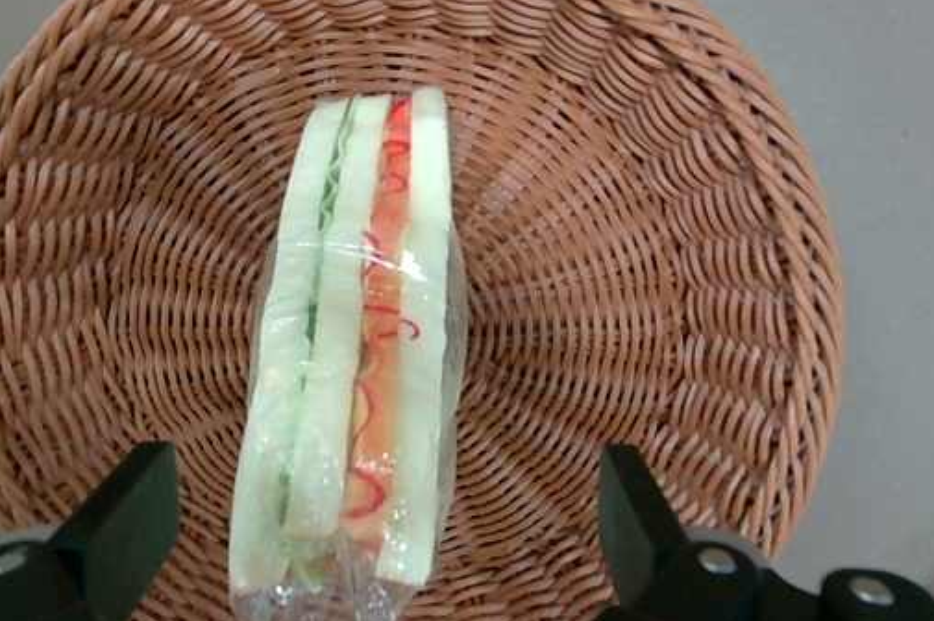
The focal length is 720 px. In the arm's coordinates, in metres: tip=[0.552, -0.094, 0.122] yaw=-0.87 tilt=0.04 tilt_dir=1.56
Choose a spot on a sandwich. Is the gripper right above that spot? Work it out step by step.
Sandwich: pixel (354, 366)
Where the gripper would land: (396, 444)
Gap right in the image ~ -0.011 m
Gap up in the image ~ 0.015 m
Image right, in the arm's axes = (cos(yaw), sin(yaw)) = (cos(-0.87), sin(-0.87)) = (0.645, -0.764)
Image up, in the arm's axes = (-sin(yaw), cos(yaw)) = (0.764, 0.645)
Move = gap right * image right + gap up * image up = -0.011 * (0.645, -0.764) + 0.015 * (0.764, 0.645) = (0.004, 0.018) m
Target = tip + move = (0.552, -0.094) + (0.004, 0.018) = (0.556, -0.076) m
Distance to move = sqrt(0.004**2 + 0.018**2) = 0.018 m
Lined up (within 0.02 m)? 0.018 < 0.02, so yes
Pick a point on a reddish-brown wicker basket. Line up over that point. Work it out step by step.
Reddish-brown wicker basket: pixel (646, 235)
Where the gripper would land: (396, 444)
Gap right in the image ~ 0.082 m
Gap up in the image ~ 0.034 m
Image right, in the arm's axes = (cos(yaw), sin(yaw)) = (cos(-0.87), sin(-0.87)) = (0.645, -0.764)
Image up, in the arm's axes = (-sin(yaw), cos(yaw)) = (0.764, 0.645)
Move = gap right * image right + gap up * image up = 0.082 * (0.645, -0.764) + 0.034 * (0.764, 0.645) = (0.079, -0.041) m
Target = tip + move = (0.552, -0.094) + (0.079, -0.041) = (0.631, -0.135) m
Distance to move = sqrt(0.079**2 + (-0.041)**2) = 0.089 m
Lined up already (within 0.02 m)? 0.089 >= 0.02, so no
